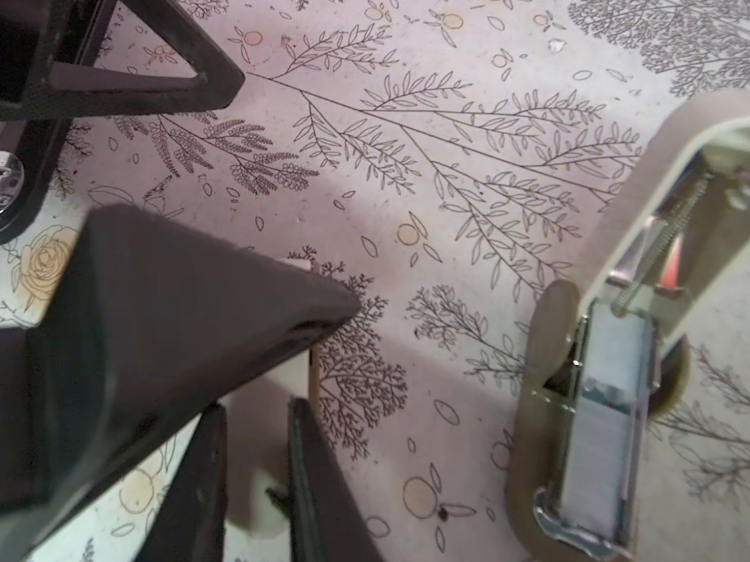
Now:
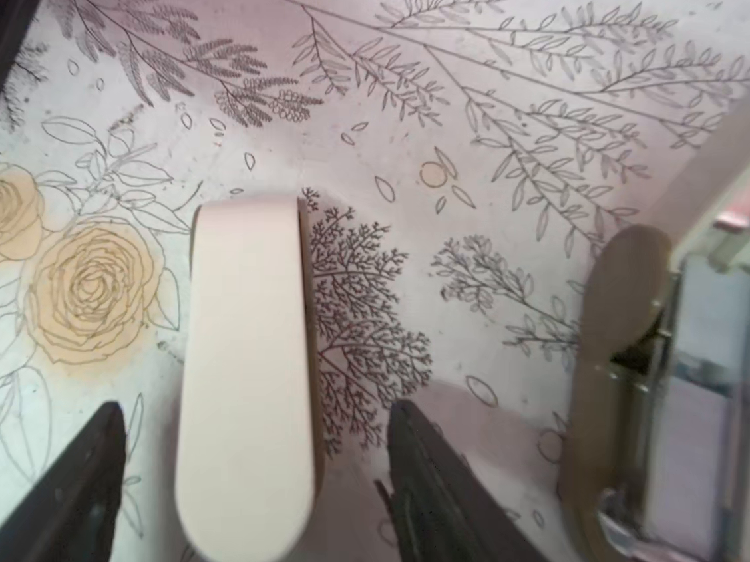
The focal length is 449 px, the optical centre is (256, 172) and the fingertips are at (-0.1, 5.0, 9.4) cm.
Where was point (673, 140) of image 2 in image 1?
[600, 205]
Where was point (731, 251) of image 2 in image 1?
[627, 300]
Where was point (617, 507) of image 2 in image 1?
[545, 501]
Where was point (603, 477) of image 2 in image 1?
[538, 479]
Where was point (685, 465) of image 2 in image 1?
[595, 468]
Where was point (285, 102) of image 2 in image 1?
[287, 173]
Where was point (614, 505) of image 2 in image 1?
[543, 500]
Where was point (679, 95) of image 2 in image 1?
[606, 168]
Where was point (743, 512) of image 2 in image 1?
[632, 500]
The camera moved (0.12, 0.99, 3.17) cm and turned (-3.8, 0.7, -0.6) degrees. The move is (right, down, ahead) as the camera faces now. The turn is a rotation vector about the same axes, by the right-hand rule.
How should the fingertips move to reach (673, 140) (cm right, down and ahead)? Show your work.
Same point in image 1: (600, 205)
Lens distortion: small
Corrected for the turn = (600, 205) rotated by (3.8, -0.7, 0.6) degrees = (590, 179)
Parallax in x = 590 - 673 = -83 px
Pixels from centre = 590 - 256 = 334 px
Depth = (focal length × move right - pixels from centre × move ahead) / parallax = (449 × 0.12 - 334 × 3.17) / (-83) = (53.88 - 1058.78) / (-83) = -1004.9 / (-83) = 12.1 cm
Right of the camera = (x - centre x) × depth / focal length = (673 - 256) × 12.1 / 449 = 11.2 cm
Down from the camera = (y - centre y) × depth / focal length = (140 - 172) × 12.1 / 449 = -0.9 cm
From the fingertips = (right, down, depth) - fingertips = (11.2, -0.9, 12.1) - (-0.1, 5.0, 9.4) = (11.3, -5.9, 2.7) cm
Between the fingers? no
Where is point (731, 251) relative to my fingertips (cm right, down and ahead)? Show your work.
Same point in image 1: (627, 300)
Lens distortion: small
Corrected for the turn = (627, 300) rotated by (3.8, -0.7, 0.6) degrees = (611, 271)
Parallax in x = 611 - 731 = -120 px
Pixels from centre = 611 - 256 = 355 px
Depth = (focal length × move right - pixels from centre × move ahead) / parallax = (449 × 0.12 - 355 × 3.17) / (-120) = (53.88 - 1125.35) / (-120) = -1071.47 / (-120) = 8.9 cm
Right of the camera = (x - centre x) × depth / focal length = (731 - 256) × 8.9 / 449 = 9.4 cm
Down from the camera = (y - centre y) × depth / focal length = (251 - 172) × 8.9 / 449 = 1.6 cm
From the fingertips = (right, down, depth) - fingertips = (9.4, 1.6, 8.9) - (-0.1, 5.0, 9.4) = (9.5, -3.4, -0.5) cm
Between the fingers? no
